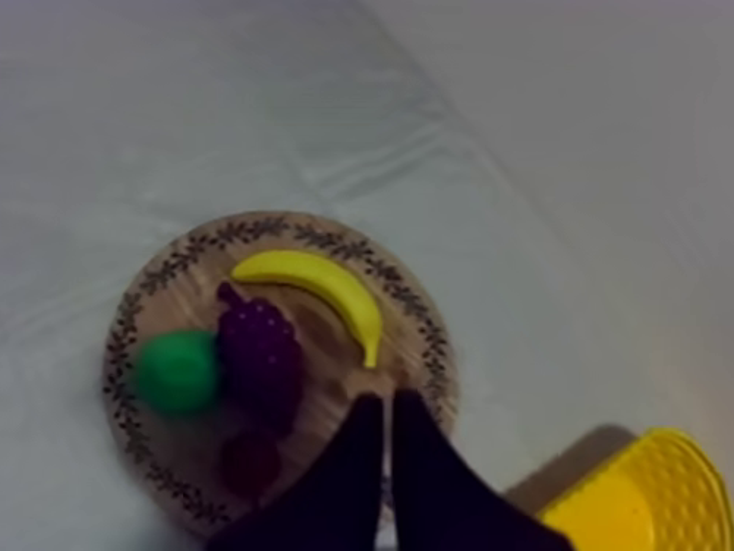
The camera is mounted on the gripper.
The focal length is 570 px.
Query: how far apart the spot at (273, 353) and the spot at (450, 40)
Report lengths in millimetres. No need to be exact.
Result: 428
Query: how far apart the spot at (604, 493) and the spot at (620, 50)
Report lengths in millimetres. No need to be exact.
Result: 435
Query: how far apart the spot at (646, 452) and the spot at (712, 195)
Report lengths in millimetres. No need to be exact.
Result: 251
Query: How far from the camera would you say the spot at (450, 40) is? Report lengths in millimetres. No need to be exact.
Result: 631
